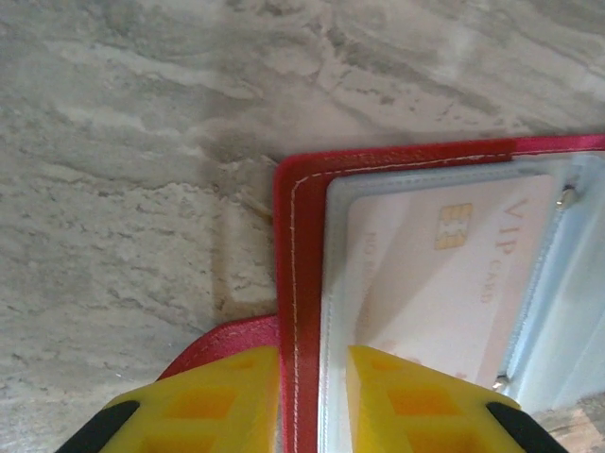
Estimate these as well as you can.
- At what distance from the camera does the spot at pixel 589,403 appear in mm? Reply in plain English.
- That's 164 millimeters.
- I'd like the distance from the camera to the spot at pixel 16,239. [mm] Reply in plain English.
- About 70 millimeters.
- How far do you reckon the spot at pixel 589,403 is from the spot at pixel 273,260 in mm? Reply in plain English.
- About 170 millimeters, straight-line.
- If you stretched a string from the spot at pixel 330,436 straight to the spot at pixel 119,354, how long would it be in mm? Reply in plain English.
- Best guess: 68 millimeters.
